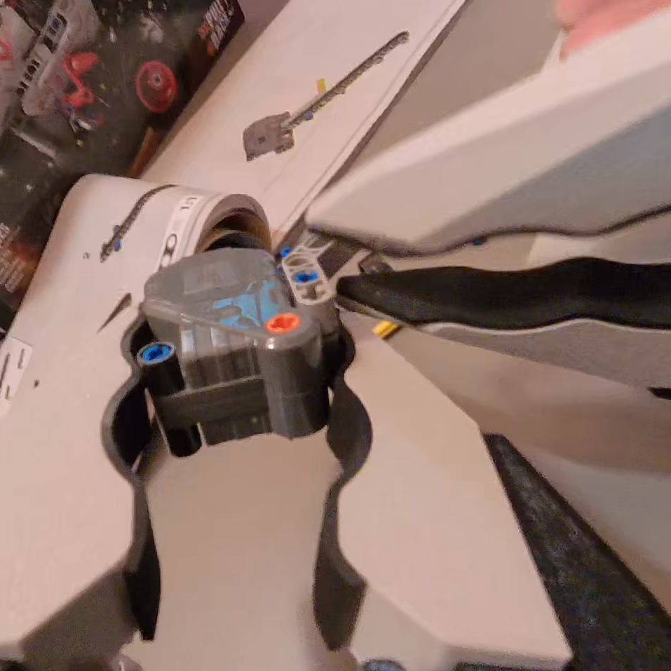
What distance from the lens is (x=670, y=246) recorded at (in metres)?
0.124

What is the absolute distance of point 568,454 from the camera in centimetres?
18.1

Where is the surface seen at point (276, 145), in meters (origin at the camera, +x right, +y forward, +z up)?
(-0.035, 0.307, 0.100)

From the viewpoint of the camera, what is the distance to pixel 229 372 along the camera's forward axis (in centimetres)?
10.4

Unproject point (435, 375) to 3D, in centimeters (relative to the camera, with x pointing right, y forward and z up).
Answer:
(3.2, 20.7, -1.5)

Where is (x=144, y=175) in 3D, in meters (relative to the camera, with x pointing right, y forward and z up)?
(-0.119, 0.333, 0.096)

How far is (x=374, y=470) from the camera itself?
0.087m

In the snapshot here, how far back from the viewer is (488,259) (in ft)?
0.736

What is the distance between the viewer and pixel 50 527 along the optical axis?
0.227 ft

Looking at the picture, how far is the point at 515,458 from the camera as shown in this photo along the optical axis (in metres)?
0.095

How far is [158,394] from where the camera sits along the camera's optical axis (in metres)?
0.103

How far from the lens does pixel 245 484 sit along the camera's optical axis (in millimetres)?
203
